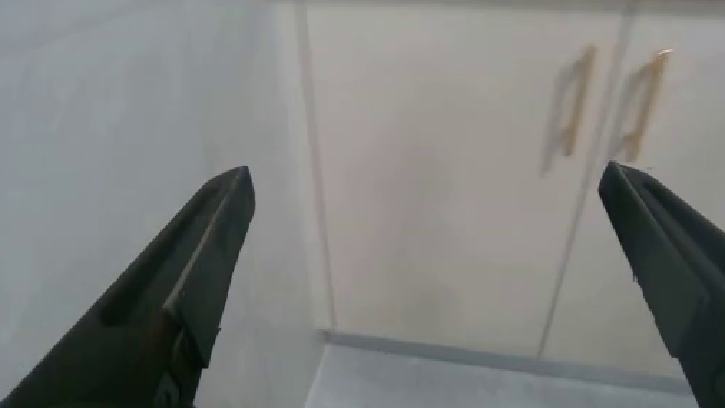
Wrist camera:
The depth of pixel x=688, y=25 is 51.4 cm.
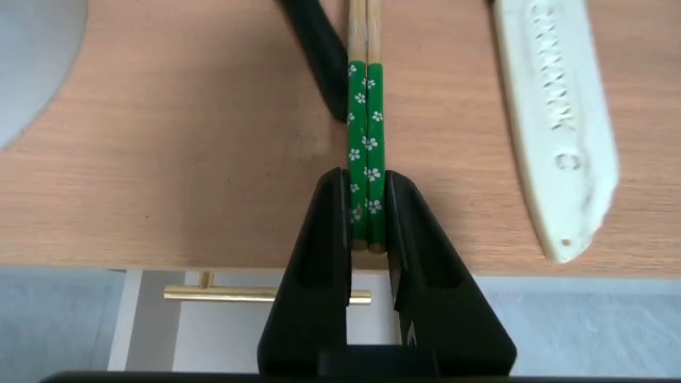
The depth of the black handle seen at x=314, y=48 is 16.7 cm.
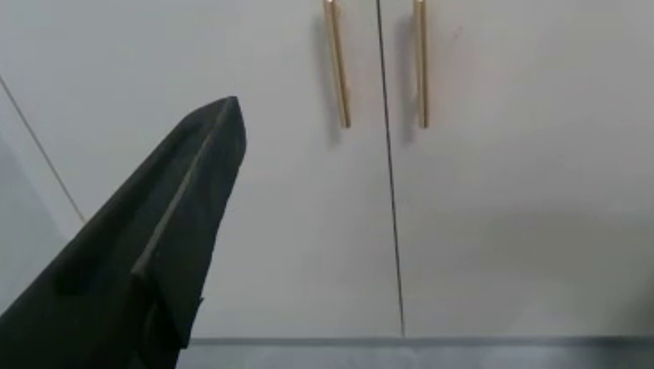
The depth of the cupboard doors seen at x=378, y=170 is 69.5 cm.
